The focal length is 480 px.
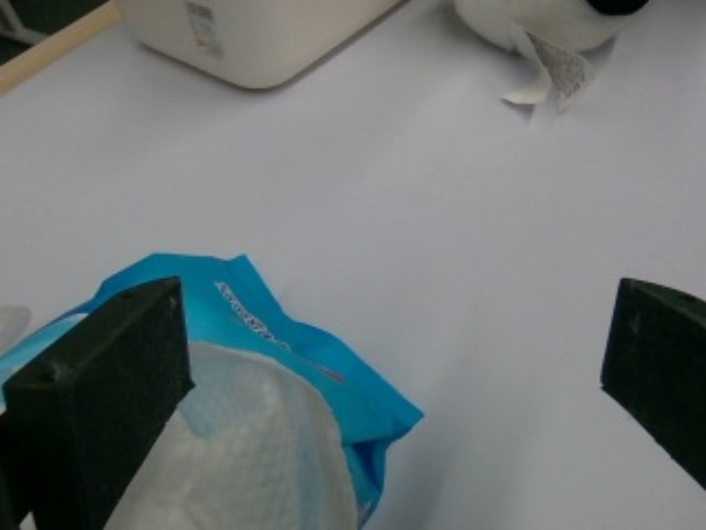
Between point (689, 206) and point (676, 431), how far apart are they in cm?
24.5

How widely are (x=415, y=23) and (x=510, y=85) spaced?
0.11m

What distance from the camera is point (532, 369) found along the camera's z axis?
0.711ft

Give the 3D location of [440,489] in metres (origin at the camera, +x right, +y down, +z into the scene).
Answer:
(0.034, 0.088, 0.188)

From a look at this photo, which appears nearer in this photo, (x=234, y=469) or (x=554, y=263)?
(x=234, y=469)

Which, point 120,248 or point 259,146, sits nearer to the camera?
point 120,248

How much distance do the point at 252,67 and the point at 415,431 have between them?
25.8cm

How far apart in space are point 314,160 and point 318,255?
0.251 feet

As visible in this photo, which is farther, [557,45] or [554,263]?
[557,45]

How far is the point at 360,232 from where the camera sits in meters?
0.27

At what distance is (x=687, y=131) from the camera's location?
313 millimetres

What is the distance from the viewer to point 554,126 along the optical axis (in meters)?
0.32

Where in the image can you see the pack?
[263,332]

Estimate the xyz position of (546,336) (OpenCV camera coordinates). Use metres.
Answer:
(0.092, 0.034, 0.227)

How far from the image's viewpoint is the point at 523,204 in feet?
0.91

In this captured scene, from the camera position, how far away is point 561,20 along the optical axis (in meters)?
0.33

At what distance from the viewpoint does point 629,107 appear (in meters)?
0.33

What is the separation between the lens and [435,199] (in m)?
0.28
